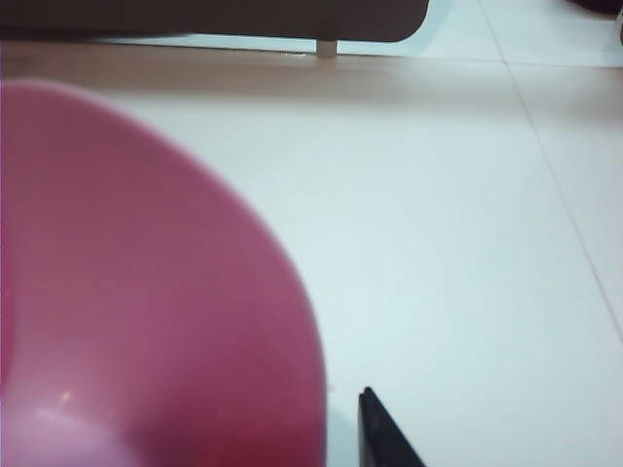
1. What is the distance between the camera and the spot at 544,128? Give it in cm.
Roughly 41.9 cm.
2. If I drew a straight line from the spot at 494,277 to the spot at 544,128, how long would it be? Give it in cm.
Estimated: 19.8 cm.
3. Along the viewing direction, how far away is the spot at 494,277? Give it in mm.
The depth is 301 mm.
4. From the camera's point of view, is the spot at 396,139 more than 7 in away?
yes
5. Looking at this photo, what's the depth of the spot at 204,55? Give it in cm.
Estimated at 50.5 cm.
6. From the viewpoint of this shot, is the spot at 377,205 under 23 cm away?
no
